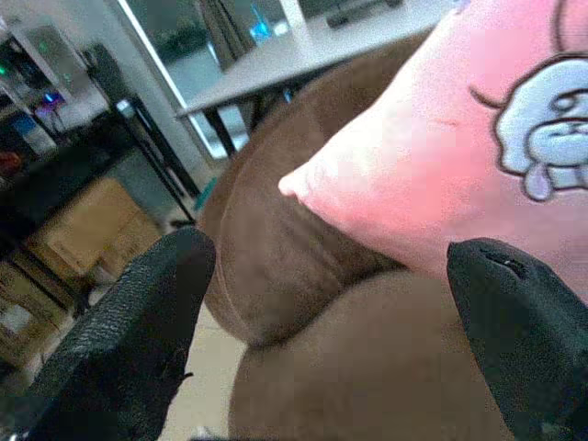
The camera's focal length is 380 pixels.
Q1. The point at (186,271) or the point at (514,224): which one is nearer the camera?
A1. The point at (186,271) is closer to the camera.

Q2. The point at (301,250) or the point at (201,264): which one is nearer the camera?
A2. The point at (201,264) is closer to the camera.

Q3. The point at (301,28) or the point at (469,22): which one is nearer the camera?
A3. The point at (469,22) is closer to the camera.

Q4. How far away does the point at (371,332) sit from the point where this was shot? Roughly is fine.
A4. Maybe 0.61 m.

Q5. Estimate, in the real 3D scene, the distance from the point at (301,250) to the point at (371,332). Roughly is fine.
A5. My estimate is 0.18 m.

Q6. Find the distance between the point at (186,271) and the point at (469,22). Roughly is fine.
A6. Close to 0.21 m.

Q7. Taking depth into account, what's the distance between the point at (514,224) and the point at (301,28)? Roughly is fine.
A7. The distance is about 1.22 m.

